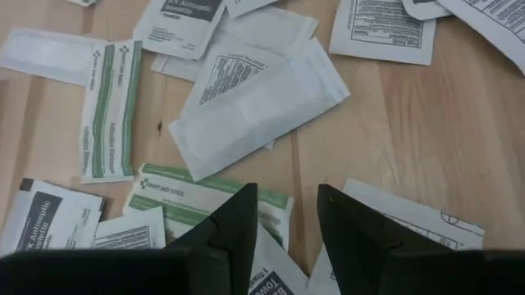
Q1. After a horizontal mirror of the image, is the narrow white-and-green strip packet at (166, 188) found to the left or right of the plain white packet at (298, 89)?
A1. right

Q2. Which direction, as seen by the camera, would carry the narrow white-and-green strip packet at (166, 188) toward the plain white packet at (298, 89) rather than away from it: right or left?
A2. right

